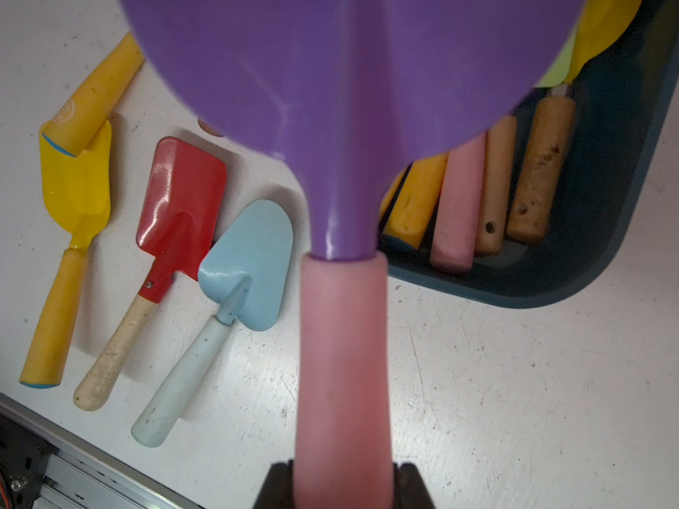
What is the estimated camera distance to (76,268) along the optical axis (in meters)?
0.298

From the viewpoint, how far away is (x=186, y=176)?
0.929 ft

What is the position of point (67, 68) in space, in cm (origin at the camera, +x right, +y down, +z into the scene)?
(-23.0, -14.6, 32.4)

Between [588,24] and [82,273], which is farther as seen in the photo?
[82,273]

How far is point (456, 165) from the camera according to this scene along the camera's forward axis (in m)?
0.212

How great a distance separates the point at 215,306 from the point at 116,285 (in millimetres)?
94

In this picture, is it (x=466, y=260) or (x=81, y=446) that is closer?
(x=466, y=260)

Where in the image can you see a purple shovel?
(353, 70)

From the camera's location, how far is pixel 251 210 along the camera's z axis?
0.878 feet

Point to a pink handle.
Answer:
(343,349)

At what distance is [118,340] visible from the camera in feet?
0.914

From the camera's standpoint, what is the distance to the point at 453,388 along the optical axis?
0.249 metres

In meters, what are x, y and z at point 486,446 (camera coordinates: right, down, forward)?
(0.105, 0.127, 0.244)

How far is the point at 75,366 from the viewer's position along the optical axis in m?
0.322

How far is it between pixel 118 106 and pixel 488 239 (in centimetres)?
30.8

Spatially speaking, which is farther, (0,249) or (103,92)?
(0,249)

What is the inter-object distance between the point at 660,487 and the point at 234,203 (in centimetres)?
35.0

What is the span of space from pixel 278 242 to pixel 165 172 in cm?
10.1

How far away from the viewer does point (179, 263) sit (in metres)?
0.293
